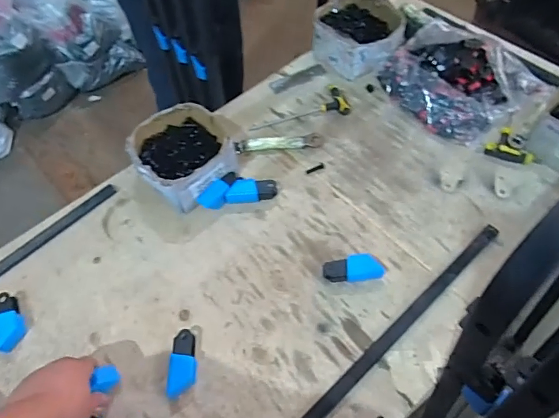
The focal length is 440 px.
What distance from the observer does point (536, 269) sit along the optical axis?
1.120 feet

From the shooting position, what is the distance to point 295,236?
2.363ft

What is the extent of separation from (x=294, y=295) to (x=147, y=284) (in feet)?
0.772

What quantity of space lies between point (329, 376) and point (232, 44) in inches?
46.88

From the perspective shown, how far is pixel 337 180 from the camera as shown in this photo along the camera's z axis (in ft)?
2.575

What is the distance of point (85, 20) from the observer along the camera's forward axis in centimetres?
204.7

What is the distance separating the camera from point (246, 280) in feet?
2.255

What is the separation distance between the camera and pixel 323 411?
57.3 centimetres

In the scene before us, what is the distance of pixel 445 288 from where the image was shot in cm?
65.9

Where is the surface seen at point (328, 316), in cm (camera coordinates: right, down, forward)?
(7.2, 15.9, 64.6)

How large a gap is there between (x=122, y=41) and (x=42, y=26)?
37.1 cm

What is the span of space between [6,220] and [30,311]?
168.8 cm

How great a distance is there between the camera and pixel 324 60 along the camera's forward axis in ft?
3.139

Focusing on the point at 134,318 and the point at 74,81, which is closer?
the point at 134,318

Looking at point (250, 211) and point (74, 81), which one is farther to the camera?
point (74, 81)

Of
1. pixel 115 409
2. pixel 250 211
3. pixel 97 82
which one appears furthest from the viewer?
pixel 97 82

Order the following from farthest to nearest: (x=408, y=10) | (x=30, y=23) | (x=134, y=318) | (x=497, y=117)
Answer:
(x=30, y=23) > (x=408, y=10) > (x=497, y=117) > (x=134, y=318)

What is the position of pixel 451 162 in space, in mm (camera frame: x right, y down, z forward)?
(308, -84, 785)

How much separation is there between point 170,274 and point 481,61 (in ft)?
2.423

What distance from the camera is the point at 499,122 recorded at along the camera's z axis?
839 millimetres

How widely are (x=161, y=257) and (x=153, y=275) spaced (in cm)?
3.3

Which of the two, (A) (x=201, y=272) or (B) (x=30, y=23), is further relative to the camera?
(B) (x=30, y=23)

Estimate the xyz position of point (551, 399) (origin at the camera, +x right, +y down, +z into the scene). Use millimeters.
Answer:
(217, 152, 350)
